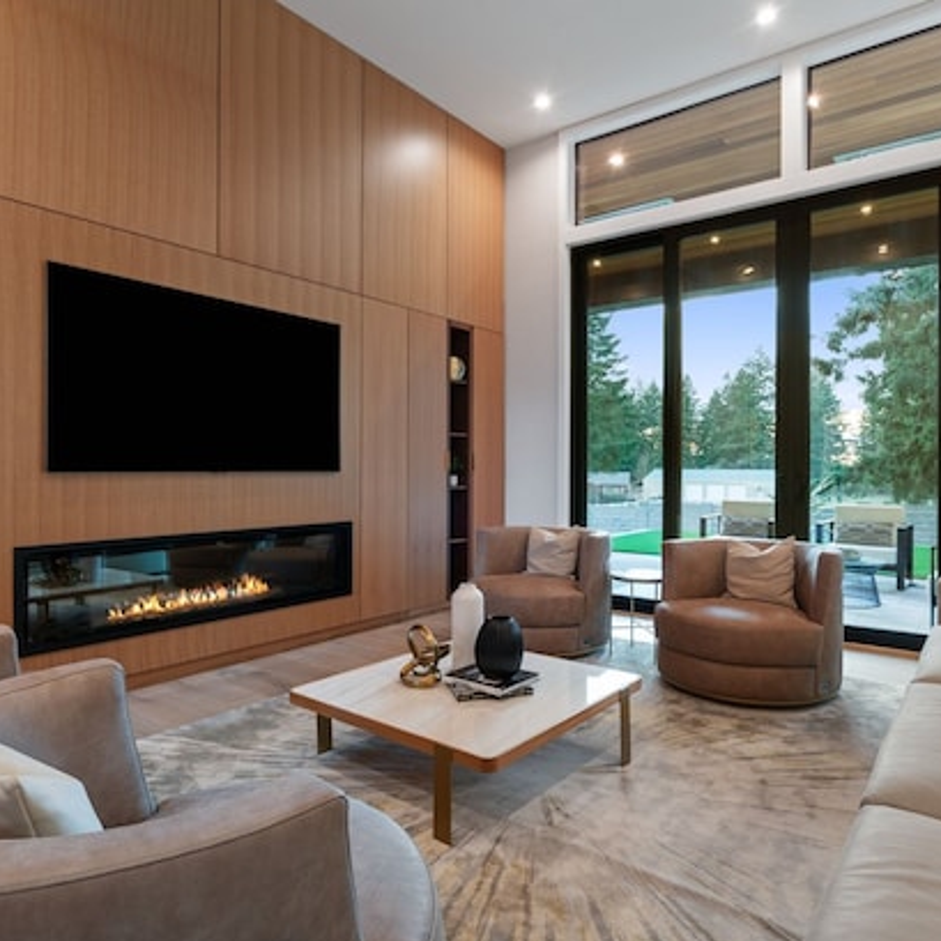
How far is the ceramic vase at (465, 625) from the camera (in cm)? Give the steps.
Opposite edges: (467, 582), (467, 666)
True size ≈ 34.4 cm
Size in pixels = 666 − 582 = 84 px
Focal length ≈ 670 px
Depth = focal length × true size ÷ size in pixels = 670 × 34.4 ÷ 84 = 274.4 cm
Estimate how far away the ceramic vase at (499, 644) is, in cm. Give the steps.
Opposite edges: (499, 615), (499, 681)
True size ≈ 24.8 cm
Size in pixels = 681 − 615 = 66 px
Depth = focal length × true size ÷ size in pixels = 670 × 24.8 ÷ 66 = 251.8 cm
